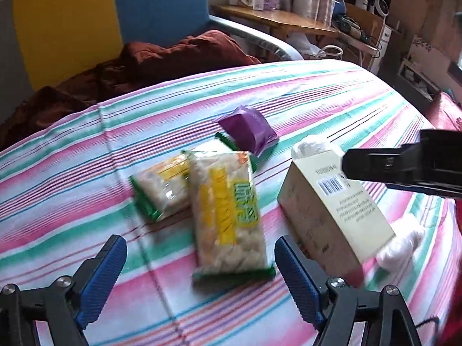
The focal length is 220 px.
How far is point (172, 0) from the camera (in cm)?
61.0
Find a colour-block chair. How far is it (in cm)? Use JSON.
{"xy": [79, 21], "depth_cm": 50.7}
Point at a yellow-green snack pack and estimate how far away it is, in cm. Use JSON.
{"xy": [226, 213], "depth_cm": 15.2}
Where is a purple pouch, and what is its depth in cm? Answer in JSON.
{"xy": [247, 131], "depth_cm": 22.3}
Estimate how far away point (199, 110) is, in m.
0.277
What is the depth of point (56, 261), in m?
0.148
